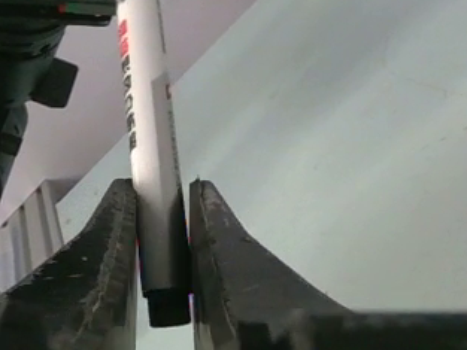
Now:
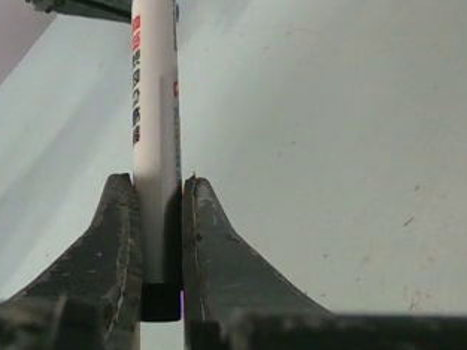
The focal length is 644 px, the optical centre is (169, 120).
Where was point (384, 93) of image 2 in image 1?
out of view
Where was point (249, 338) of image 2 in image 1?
on the gripper
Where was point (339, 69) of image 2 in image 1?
out of view
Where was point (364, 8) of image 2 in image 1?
out of view
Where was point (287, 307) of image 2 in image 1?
on the gripper
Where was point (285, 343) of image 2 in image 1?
on the gripper
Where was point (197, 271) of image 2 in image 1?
on the gripper
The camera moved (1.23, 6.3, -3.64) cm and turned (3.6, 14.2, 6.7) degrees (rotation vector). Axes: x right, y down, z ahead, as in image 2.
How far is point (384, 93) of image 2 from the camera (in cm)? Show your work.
Same point in image 1: out of view, so can't triangulate
Depth ≈ 34.3 cm
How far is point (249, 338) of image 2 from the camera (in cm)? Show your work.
Same point in image 1: it moves with the camera, so can't triangulate
Depth ≈ 3.4 cm
